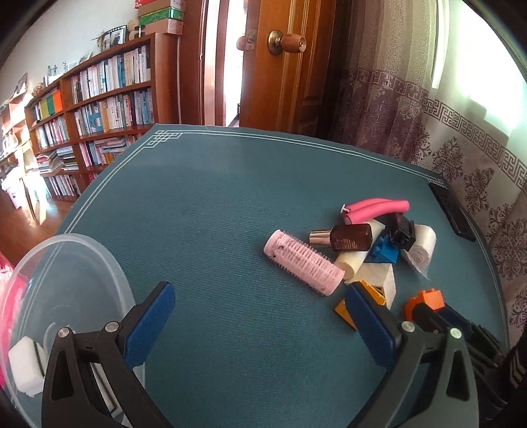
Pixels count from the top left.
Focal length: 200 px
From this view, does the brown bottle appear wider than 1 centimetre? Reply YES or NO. YES
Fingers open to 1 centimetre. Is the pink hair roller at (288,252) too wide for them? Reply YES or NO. YES
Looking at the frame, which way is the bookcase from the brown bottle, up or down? Up
